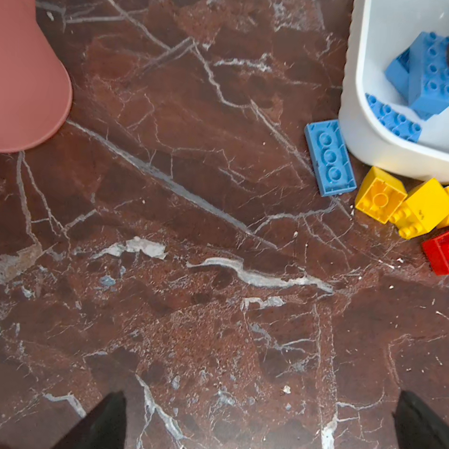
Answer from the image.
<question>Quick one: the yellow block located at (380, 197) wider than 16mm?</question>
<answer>Yep</answer>
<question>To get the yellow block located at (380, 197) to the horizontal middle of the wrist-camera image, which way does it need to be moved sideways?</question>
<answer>Left</answer>
